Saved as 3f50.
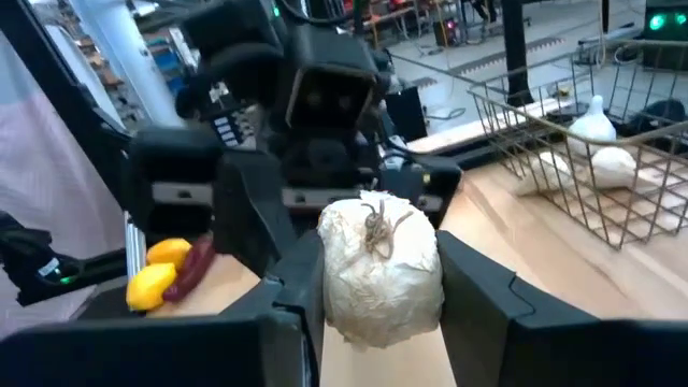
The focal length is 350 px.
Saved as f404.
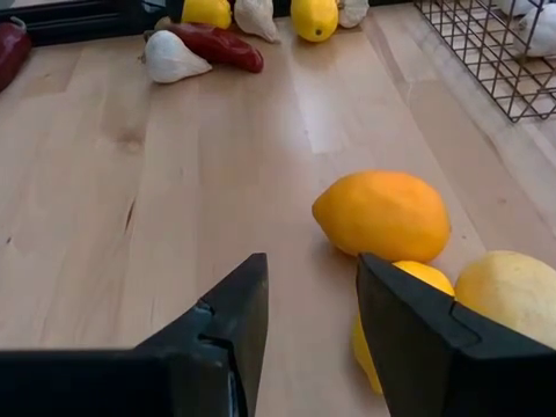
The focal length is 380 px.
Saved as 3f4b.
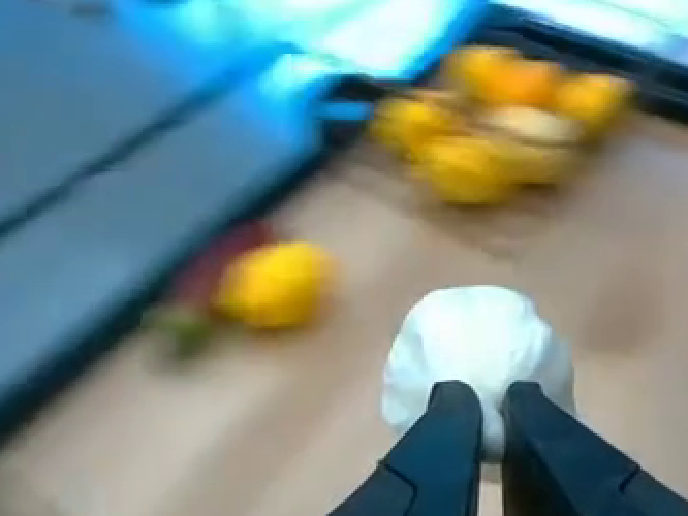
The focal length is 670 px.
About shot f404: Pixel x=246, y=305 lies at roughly seven centimetres from the camera.
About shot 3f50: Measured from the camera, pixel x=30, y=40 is forty-four centimetres away.
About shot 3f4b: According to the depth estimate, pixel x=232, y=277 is forty-four centimetres from the camera.
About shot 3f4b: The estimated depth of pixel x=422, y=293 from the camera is forty-six centimetres.
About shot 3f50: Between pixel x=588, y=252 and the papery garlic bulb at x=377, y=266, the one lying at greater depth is pixel x=588, y=252.
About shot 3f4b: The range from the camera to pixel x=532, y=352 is eleven centimetres.
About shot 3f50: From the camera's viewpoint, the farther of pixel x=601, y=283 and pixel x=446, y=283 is pixel x=601, y=283.
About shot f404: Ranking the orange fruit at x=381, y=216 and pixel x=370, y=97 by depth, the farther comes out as pixel x=370, y=97.
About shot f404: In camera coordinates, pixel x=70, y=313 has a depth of twenty-three centimetres.
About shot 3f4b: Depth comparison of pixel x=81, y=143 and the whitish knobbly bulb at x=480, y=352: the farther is pixel x=81, y=143.
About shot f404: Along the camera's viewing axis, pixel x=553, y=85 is thirty-five centimetres out.
